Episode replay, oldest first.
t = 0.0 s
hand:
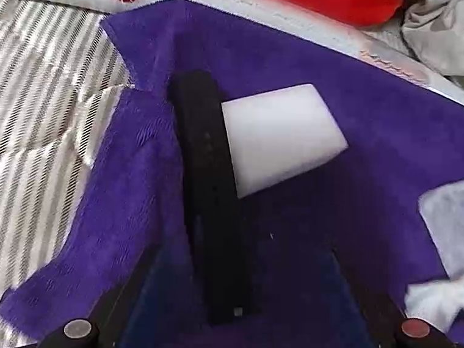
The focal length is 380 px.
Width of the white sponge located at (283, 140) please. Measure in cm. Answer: 5.4 cm
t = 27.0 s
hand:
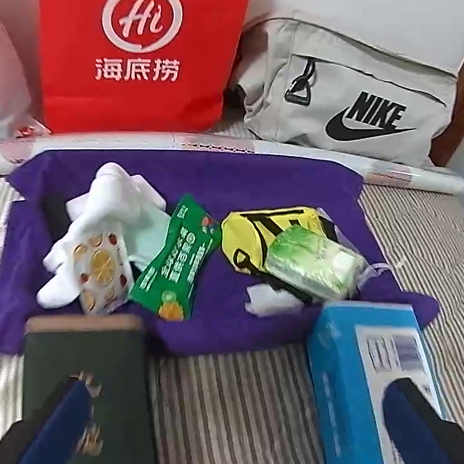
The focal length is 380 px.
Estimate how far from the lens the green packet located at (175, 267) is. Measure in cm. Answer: 32.0 cm
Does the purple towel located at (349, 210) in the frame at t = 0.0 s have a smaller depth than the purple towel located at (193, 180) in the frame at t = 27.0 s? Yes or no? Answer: yes
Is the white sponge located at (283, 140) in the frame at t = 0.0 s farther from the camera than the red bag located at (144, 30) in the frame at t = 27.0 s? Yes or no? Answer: no
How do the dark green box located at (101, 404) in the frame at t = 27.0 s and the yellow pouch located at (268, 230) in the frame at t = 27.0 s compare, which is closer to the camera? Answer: the dark green box
